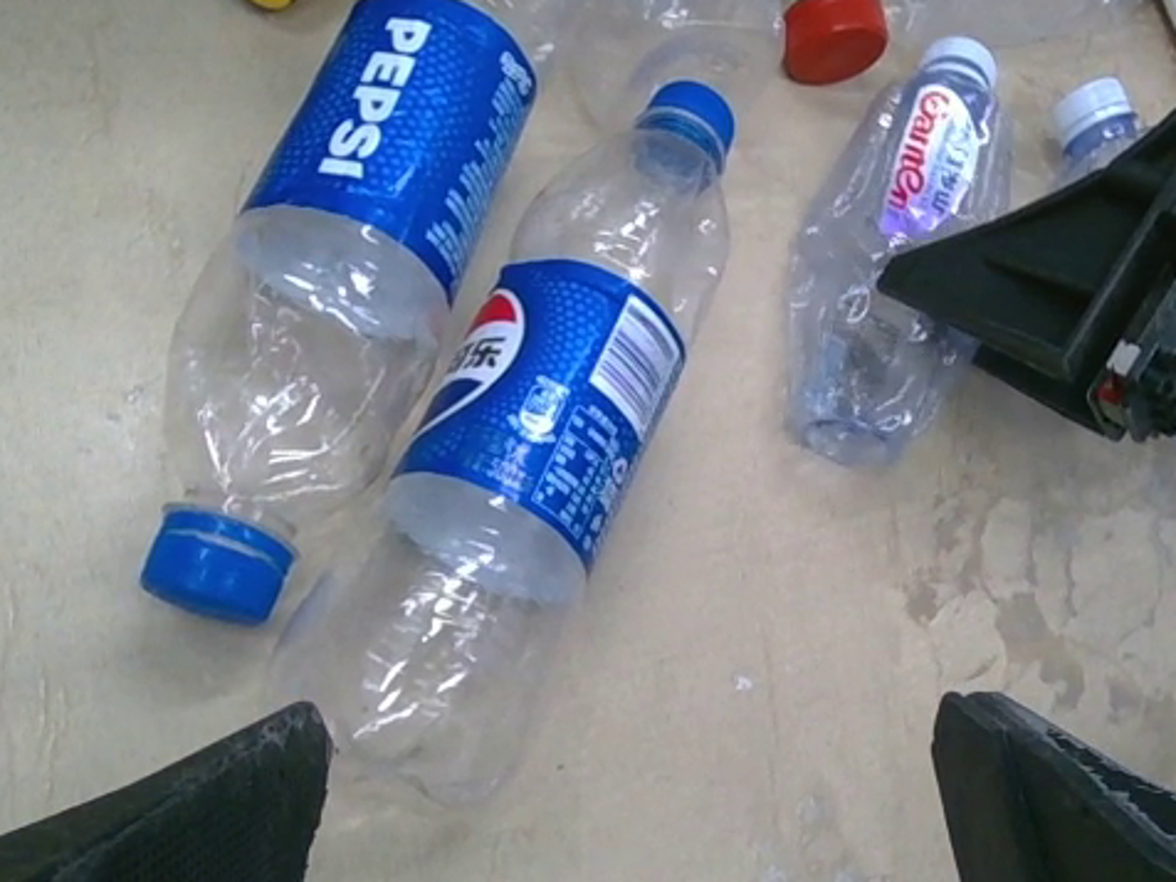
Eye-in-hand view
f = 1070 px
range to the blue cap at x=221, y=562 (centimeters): 24.2
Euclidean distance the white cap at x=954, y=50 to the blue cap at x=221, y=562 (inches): 13.0
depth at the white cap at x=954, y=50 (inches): 16.2
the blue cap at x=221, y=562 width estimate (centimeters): 2.9
